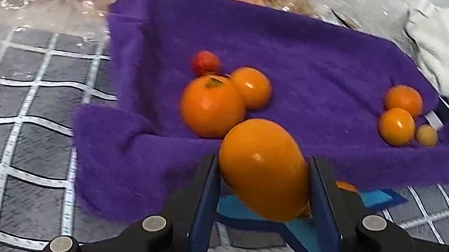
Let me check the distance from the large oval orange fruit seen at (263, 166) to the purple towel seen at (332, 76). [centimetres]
Approximately 23.8cm.
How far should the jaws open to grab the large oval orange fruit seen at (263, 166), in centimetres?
My estimate is 2.9cm.
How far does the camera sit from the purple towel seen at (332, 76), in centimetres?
Depth: 32.9cm.
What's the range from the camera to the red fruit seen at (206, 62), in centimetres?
Its depth is about 24.7cm.
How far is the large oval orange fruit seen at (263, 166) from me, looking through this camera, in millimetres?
Estimated at 106mm.
